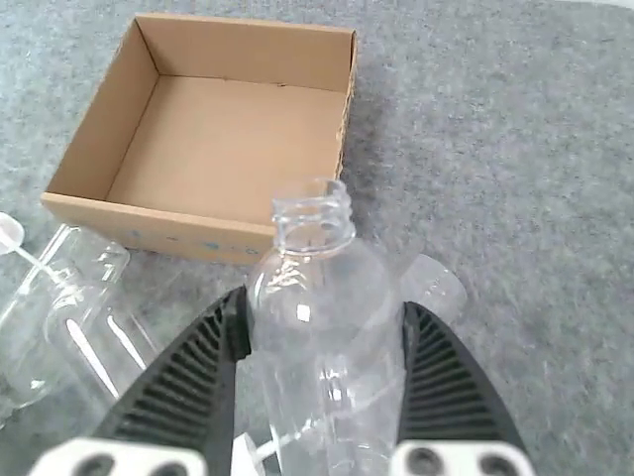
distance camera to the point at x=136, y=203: 37.3 centimeters
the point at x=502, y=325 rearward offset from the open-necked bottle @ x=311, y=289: 19.2 centimeters
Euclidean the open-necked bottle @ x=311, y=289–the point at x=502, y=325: 23.6 centimeters
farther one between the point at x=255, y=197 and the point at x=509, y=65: the point at x=509, y=65
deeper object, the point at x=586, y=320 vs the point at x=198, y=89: the point at x=198, y=89
